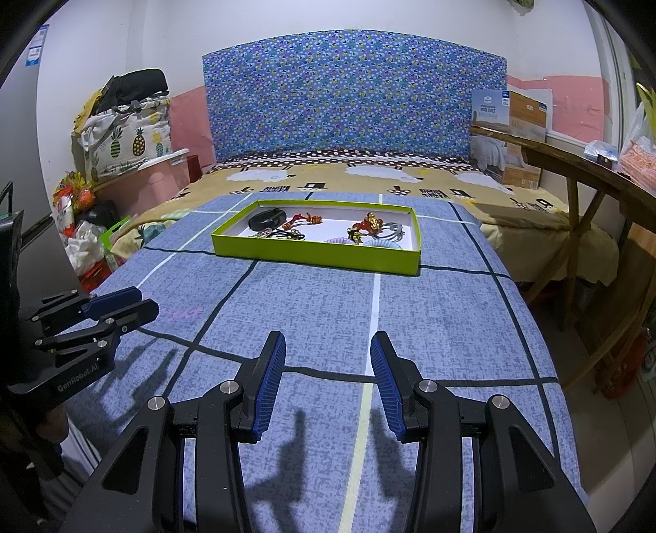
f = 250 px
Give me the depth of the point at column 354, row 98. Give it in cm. 121.0 centimetres
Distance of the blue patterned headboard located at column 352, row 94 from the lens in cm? 119.9 centimetres
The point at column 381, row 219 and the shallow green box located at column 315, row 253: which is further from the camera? the point at column 381, row 219
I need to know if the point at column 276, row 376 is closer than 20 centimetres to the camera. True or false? true
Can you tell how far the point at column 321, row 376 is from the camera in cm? 18.1 centimetres
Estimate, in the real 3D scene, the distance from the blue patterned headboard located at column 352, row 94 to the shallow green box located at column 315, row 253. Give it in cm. 137.9 centimetres
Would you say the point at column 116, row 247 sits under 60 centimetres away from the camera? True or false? false
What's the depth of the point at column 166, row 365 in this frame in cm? 18.2 centimetres
